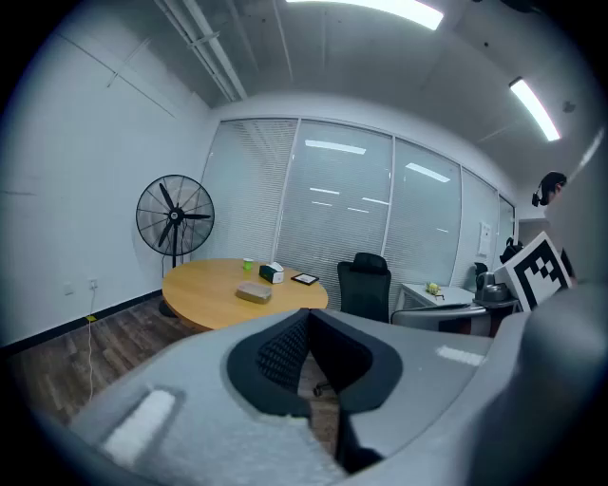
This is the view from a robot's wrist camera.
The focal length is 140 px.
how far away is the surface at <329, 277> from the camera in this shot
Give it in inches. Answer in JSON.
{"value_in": 55.7}

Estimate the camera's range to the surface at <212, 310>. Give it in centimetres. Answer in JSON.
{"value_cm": 46.2}

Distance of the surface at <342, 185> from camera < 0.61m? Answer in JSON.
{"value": false}

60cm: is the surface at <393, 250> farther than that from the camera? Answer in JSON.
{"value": true}

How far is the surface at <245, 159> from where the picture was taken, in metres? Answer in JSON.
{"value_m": 1.389}

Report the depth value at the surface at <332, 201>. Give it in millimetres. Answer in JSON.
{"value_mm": 1378}

